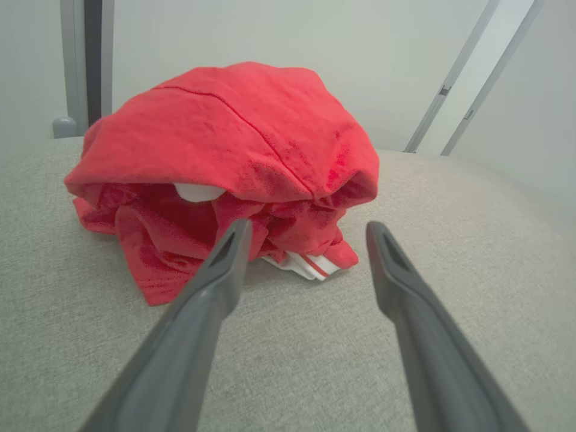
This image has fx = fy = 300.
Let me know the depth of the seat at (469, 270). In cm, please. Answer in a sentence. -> The distance between the lens and the seat at (469, 270) is 30.5 cm.
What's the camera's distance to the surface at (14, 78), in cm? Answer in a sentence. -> From where the picture was taken, the surface at (14, 78) is about 49.4 cm away.
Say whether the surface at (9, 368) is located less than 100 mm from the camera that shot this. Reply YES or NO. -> NO
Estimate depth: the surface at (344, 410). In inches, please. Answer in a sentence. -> The distance from the camera to the surface at (344, 410) is 6.3 in.
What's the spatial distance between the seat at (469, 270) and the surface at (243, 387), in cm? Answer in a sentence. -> The seat at (469, 270) and the surface at (243, 387) sit about 26.8 cm from each other.
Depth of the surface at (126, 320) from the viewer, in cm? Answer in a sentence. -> In this image, the depth of the surface at (126, 320) is roughly 17.8 cm.
